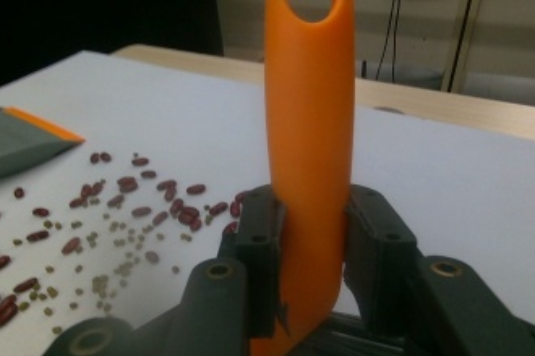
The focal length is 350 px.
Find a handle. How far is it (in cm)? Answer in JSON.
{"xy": [308, 146], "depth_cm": 8.2}
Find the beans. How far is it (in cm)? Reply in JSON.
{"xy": [72, 246], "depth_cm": 26.5}
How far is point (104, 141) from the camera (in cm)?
38.4
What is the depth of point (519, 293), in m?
0.202
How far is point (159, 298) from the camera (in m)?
0.226
